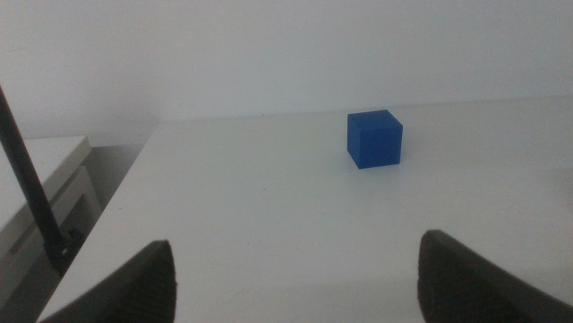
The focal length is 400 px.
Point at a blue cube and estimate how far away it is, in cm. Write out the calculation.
Position in the image: (374, 128)
Endpoints: (347, 142), (401, 135)
Apparent size = sqrt((401 - 347)^2 + (142 - 135)^2) = 54 px
Real size ≈ 6.3 cm
Distance from the camera = focal length * real size / apparent size = 400 * 6.3 / 54 = 46.7 cm
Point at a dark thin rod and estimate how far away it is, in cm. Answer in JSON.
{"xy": [12, 142], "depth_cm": 42.1}
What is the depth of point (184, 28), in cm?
55.9
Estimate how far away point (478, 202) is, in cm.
40.5
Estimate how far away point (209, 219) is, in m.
0.41
